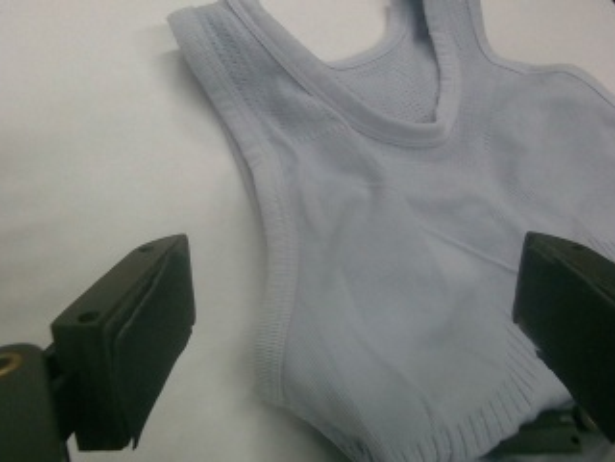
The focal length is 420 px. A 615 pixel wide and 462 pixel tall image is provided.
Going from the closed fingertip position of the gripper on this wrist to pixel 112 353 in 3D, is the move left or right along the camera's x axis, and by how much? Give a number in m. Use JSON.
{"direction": "left", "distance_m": 0.041}

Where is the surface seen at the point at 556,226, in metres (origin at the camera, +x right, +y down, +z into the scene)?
(0.157, -0.003, 0.259)

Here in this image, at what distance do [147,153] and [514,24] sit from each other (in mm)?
325

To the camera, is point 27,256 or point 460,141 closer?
point 27,256

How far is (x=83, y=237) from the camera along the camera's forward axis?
0.554 ft

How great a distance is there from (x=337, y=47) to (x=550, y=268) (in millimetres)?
222

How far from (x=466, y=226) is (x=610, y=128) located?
0.20 m

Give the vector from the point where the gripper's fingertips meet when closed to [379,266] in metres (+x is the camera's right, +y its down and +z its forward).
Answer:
(0.024, 0.010, 0.092)

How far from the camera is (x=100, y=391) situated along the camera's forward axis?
2.55 inches

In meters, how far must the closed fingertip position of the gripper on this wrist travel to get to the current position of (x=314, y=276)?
0.08

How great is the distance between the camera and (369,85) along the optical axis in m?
0.26

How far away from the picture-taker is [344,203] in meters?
0.22

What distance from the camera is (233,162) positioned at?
20.5 centimetres

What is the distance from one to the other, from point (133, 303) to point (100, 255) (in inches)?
4.31

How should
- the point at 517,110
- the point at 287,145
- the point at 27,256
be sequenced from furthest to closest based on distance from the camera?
1. the point at 517,110
2. the point at 287,145
3. the point at 27,256

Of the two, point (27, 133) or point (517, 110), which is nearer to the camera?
point (27, 133)

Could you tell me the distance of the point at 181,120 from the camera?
0.21 meters

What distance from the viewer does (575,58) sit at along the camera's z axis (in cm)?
35.6

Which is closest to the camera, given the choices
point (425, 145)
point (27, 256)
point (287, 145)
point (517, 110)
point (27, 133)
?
point (27, 256)

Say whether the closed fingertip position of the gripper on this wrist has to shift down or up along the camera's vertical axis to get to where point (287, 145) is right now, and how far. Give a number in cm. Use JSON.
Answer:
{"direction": "up", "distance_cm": 5.2}

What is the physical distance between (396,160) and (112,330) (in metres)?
0.20

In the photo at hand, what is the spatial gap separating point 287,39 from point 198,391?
0.587ft

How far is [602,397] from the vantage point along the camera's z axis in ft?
0.23

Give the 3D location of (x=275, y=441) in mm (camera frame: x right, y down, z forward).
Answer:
(-12, 80, 159)

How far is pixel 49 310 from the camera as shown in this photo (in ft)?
0.51

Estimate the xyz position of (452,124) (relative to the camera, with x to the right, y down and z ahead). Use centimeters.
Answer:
(9.4, -6.9, 26.9)
